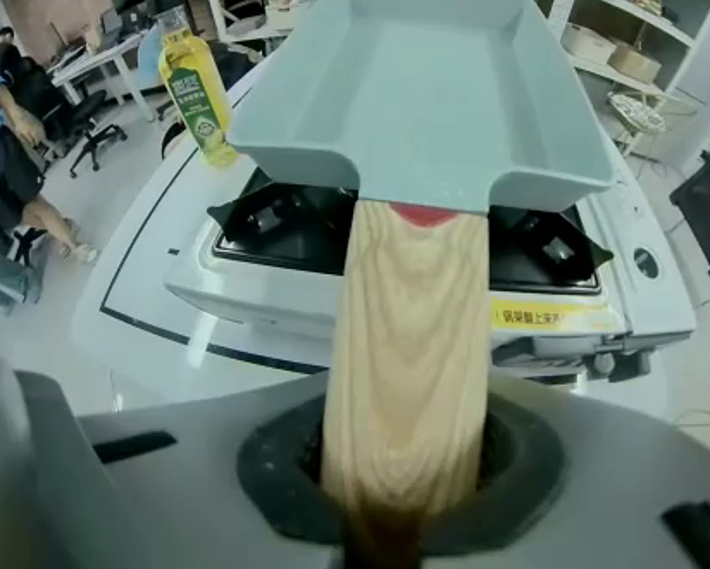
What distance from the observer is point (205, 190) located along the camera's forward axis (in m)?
0.282

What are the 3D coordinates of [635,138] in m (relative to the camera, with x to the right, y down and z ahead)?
(2.039, -1.001, 1.045)

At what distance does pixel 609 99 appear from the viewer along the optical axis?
2.733 feet

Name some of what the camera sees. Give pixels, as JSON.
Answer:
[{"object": "pan", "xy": [417, 78]}, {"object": "wooden handle", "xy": [409, 316]}]

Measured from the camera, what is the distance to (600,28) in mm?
776

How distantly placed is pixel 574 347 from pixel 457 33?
21.4 centimetres

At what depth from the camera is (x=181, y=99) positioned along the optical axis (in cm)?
20.8

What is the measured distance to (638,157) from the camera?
119.7cm

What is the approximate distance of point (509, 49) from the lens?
11.1 cm

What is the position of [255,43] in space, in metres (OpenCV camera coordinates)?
(-0.906, -1.868, 1.561)

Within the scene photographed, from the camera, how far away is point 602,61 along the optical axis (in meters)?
0.730

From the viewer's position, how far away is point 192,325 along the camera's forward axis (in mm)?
219

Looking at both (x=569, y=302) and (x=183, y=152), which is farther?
(x=183, y=152)

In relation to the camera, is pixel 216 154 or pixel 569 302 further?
pixel 216 154

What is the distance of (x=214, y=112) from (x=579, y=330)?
36.0 centimetres

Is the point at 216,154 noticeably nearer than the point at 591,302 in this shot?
No

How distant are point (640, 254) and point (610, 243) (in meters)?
0.029

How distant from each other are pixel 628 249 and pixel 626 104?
1874 millimetres
